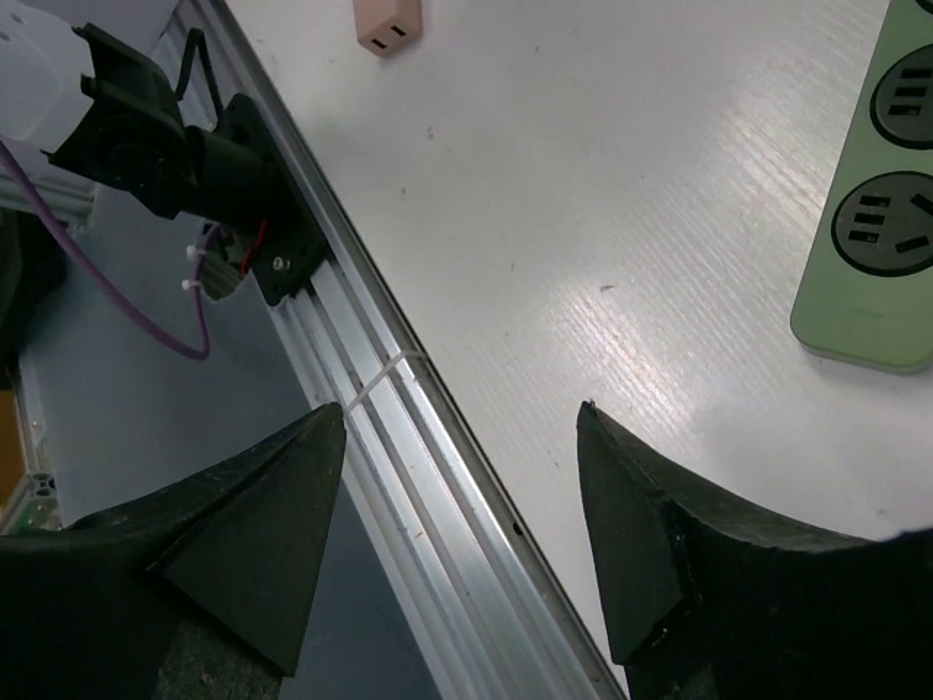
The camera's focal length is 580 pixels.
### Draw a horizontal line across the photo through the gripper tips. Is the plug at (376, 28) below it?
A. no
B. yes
A. no

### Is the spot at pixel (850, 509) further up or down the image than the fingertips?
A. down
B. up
A. down

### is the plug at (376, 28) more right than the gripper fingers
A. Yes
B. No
B. No

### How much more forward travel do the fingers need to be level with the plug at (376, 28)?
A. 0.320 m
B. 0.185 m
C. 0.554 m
A. 0.320 m

